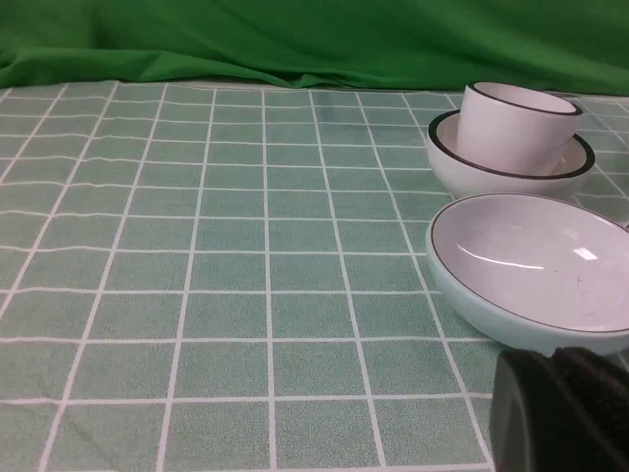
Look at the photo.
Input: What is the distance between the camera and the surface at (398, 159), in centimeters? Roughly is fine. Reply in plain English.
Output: From the viewpoint of this photo, the surface at (398, 159) is 49 cm away.
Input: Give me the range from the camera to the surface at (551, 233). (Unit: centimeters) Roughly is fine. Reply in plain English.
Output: Looking through the camera, the surface at (551, 233) is about 37 cm away.
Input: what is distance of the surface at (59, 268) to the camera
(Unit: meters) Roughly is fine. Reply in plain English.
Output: Relative to the camera, the surface at (59, 268) sits at a depth of 0.34 m.
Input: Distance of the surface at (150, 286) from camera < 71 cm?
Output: Yep.
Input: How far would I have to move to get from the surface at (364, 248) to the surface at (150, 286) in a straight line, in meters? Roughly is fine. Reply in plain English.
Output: The Euclidean distance from the surface at (364, 248) to the surface at (150, 286) measures 0.14 m.
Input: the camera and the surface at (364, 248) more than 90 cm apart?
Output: Nope.
